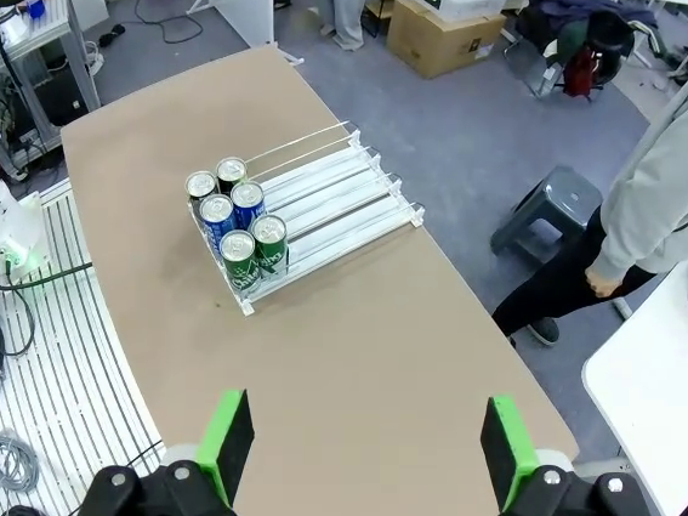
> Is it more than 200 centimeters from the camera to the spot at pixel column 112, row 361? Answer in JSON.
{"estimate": false}
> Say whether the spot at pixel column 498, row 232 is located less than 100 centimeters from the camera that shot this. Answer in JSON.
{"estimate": false}
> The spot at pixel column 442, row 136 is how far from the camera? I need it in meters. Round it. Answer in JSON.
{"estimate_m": 2.16}
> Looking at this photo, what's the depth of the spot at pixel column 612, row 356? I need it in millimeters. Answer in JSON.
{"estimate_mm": 750}
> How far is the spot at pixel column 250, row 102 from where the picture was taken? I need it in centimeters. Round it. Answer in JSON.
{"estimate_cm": 95}
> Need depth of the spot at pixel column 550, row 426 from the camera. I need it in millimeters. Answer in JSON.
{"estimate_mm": 675}
